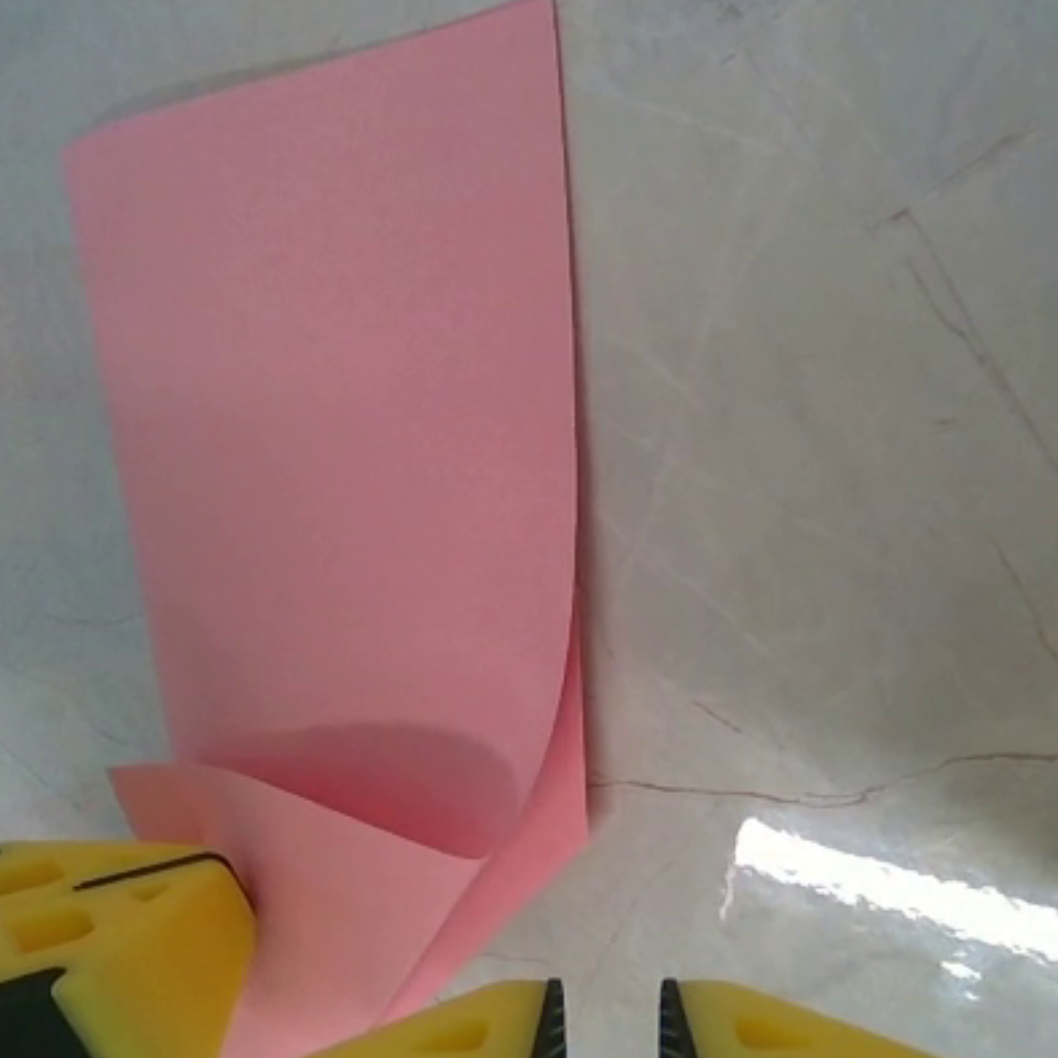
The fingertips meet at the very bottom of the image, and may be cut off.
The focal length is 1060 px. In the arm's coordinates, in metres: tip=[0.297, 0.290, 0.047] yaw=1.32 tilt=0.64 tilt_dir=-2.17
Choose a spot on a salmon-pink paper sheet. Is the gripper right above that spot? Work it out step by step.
Salmon-pink paper sheet: pixel (328, 248)
Where the gripper would land: (790, 873)
Error right in the image ≈ -0.068 m
Error up in the image ≈ 0.072 m
Image right, in the arm's axes = (cos(yaw), sin(yaw)) = (cos(1.32), sin(1.32)) = (0.248, 0.969)
Image up, in the arm's axes = (-sin(yaw), cos(yaw)) = (-0.969, 0.248)
Move = error right · image right + error up · image up = -0.068 · (0.248, 0.969) + 0.072 · (-0.969, 0.248) = (-0.087, -0.048) m
Target = tip + move = (0.297, 0.290) + (-0.087, -0.048) = (0.210, 0.242) m
Distance to move = √((-0.087)² + (-0.048)²) = 0.099 m
Lined up (within 0.02 m)? 0.099 ≥ 0.02, so no
